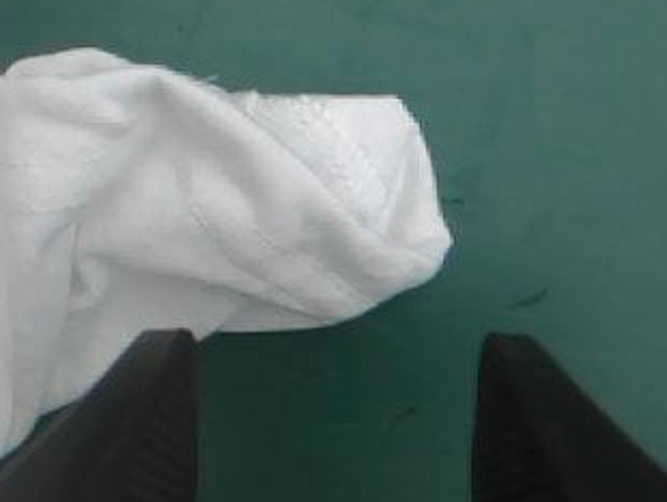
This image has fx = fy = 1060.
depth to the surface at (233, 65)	19.8 centimetres
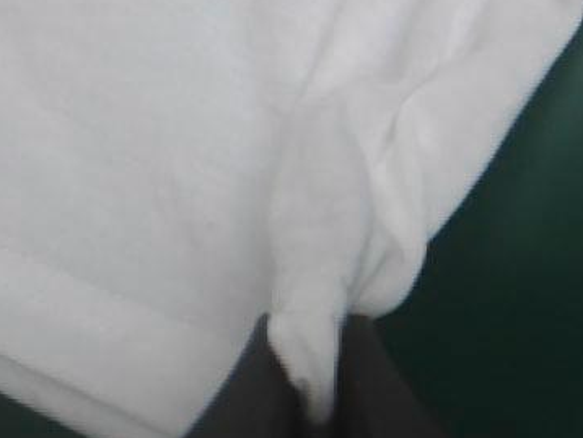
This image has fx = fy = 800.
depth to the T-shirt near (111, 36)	17.9 centimetres
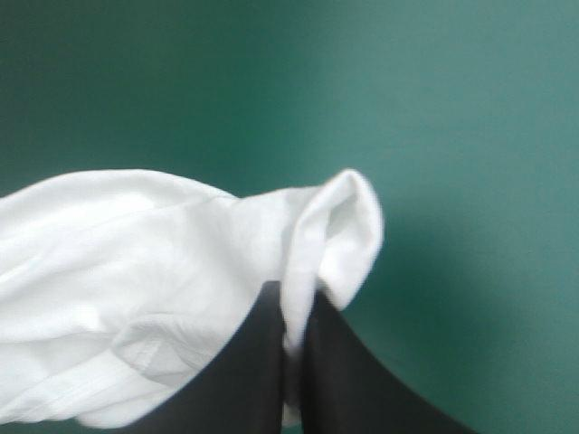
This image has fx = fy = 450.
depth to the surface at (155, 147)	24.7 centimetres
